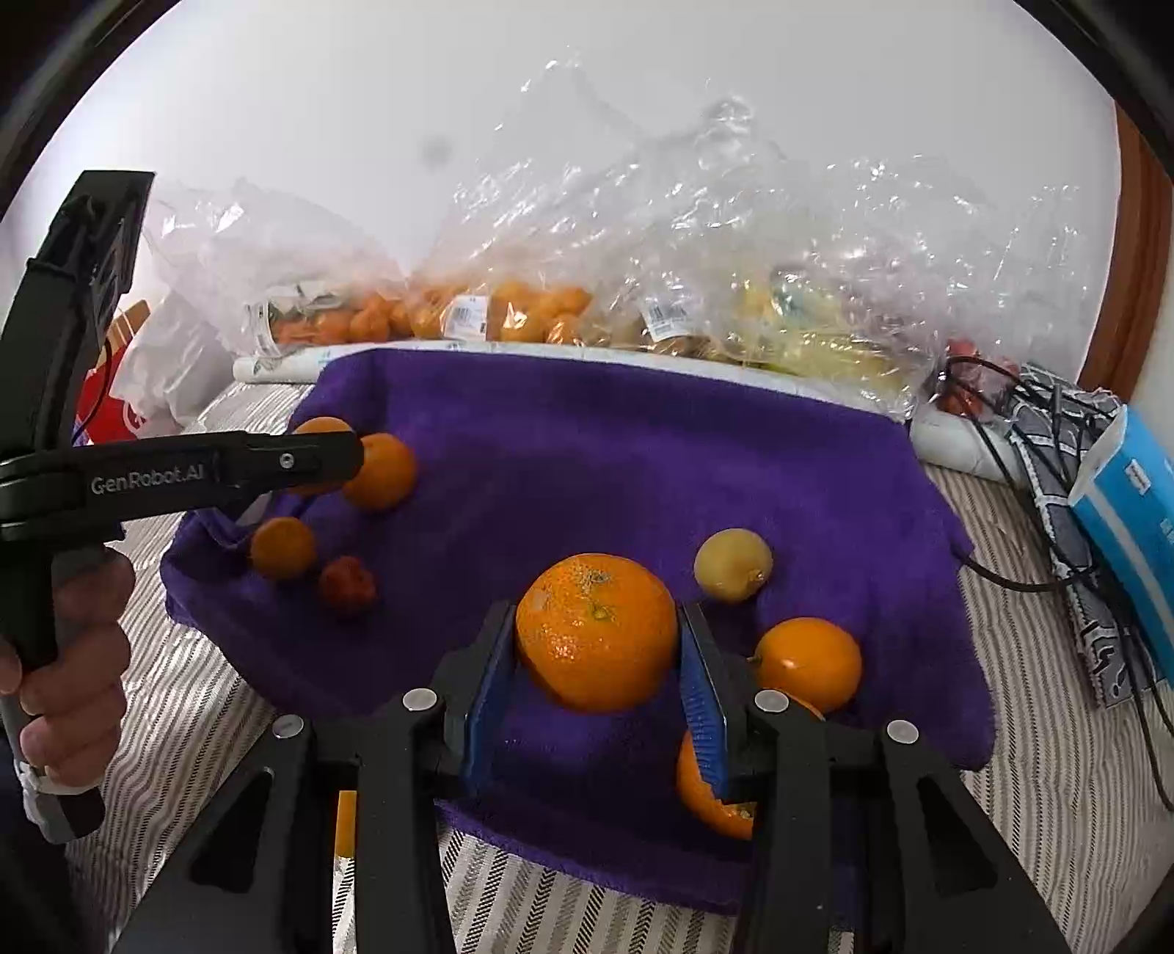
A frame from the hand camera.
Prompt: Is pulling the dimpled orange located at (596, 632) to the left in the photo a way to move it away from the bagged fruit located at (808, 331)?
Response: yes

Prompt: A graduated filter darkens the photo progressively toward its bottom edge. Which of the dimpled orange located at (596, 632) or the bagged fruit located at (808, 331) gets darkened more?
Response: the dimpled orange

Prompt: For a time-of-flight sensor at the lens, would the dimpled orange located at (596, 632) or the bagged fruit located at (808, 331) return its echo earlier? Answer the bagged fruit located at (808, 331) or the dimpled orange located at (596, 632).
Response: the dimpled orange

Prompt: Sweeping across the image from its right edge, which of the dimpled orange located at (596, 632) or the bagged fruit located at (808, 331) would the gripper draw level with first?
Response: the bagged fruit

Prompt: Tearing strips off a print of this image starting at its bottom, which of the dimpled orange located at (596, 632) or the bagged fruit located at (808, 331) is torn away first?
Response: the dimpled orange

